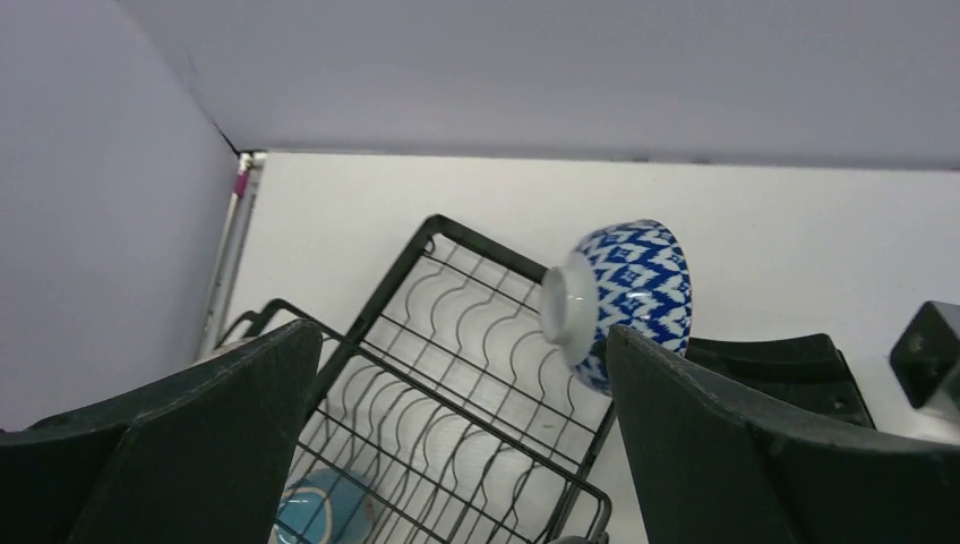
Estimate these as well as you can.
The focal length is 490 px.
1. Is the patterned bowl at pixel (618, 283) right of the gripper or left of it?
Right for the patterned bowl at pixel (618, 283).
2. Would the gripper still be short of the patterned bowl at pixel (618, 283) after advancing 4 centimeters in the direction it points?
yep
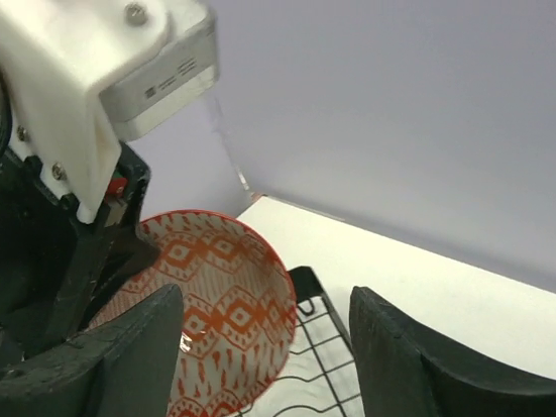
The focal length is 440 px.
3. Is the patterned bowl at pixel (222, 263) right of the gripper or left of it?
Left for the patterned bowl at pixel (222, 263).
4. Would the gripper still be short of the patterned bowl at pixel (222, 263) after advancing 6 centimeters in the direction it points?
yep
